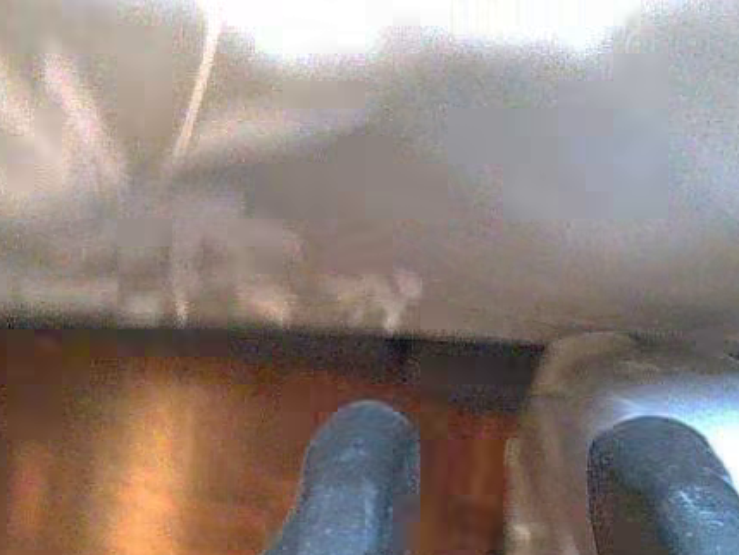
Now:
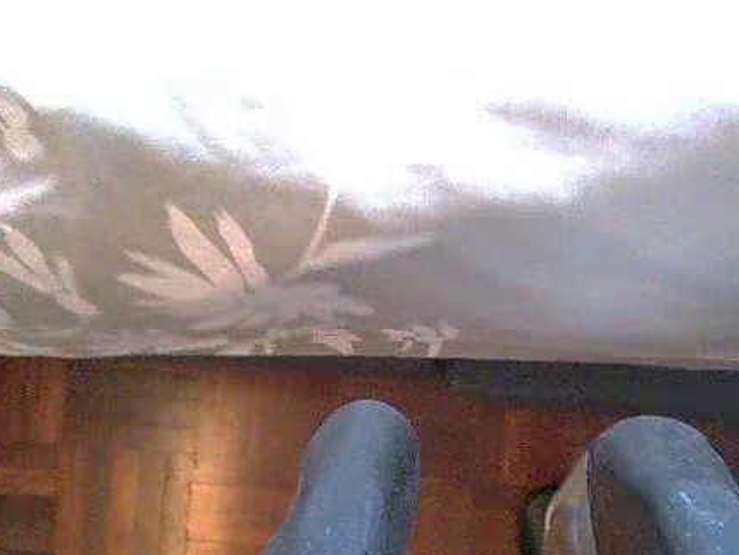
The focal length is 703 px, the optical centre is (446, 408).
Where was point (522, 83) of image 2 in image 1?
out of view
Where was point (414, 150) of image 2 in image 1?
out of view
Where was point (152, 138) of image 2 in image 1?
out of view
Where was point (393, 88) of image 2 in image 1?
out of view
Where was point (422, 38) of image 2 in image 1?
out of view
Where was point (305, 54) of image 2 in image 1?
out of view
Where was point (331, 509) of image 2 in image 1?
on the gripper
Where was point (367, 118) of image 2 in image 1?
out of view
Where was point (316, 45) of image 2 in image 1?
out of view
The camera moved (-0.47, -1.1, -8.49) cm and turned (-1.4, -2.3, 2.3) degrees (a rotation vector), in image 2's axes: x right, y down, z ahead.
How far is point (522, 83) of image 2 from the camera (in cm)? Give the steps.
In image 1: out of view, so can't triangulate
Depth ≈ 17.6 cm
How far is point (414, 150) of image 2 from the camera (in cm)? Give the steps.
In image 1: out of view, so can't triangulate
Depth ≈ 18.4 cm
